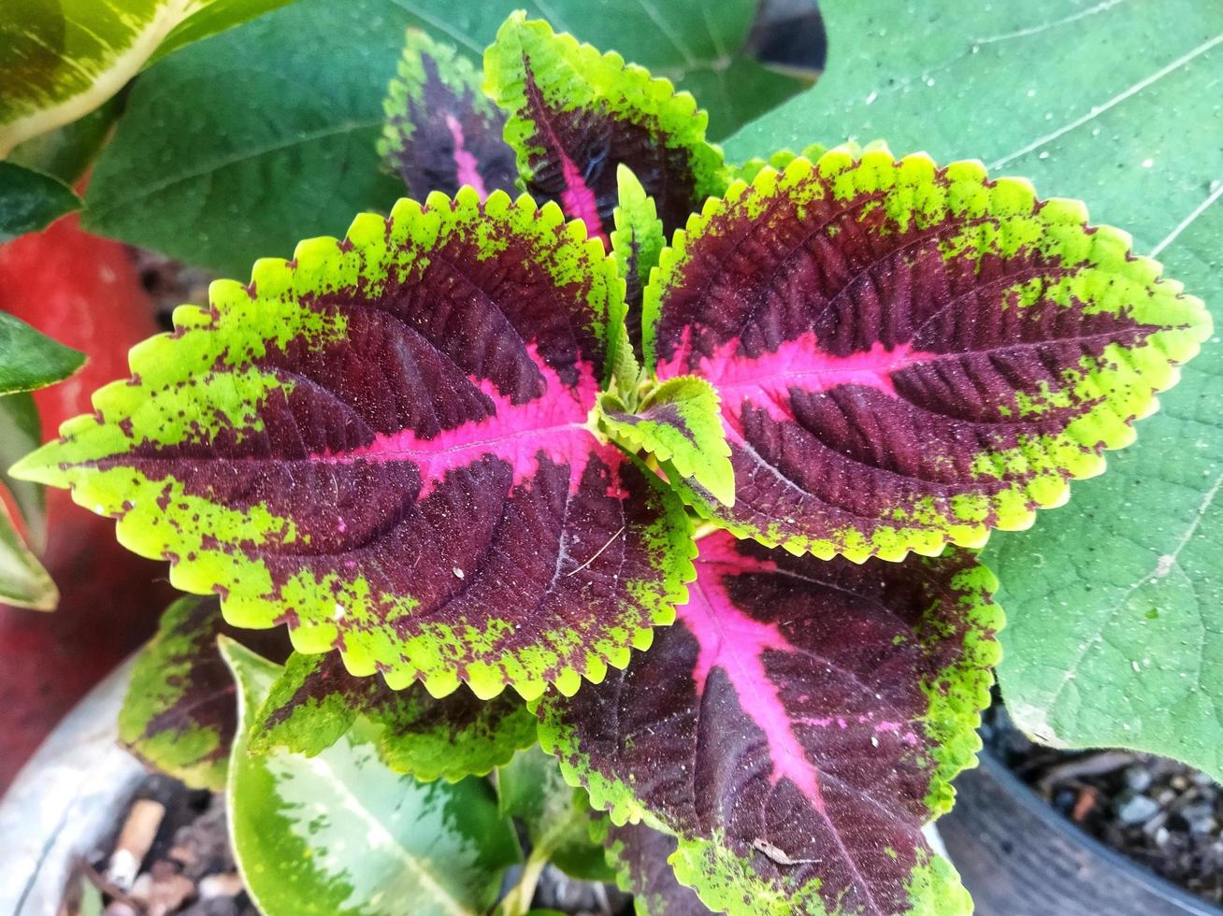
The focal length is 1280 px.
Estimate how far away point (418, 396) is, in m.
0.150
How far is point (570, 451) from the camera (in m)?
0.163
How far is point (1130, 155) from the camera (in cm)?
19.8
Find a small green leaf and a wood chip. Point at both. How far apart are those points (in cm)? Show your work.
Small green leaf: pixel (397, 720), depth ~ 17.8 cm
Wood chip: pixel (135, 841), depth ~ 24.2 cm
Gap in the image plane ~ 7.1 cm
Depth gap = 24.2 - 17.8 = 6.4 cm
Straight-line distance = sqrt(gap in the image plane**2 + depth gap**2) = sqrt(7.1**2 + 6.4**2) = 9.6 cm
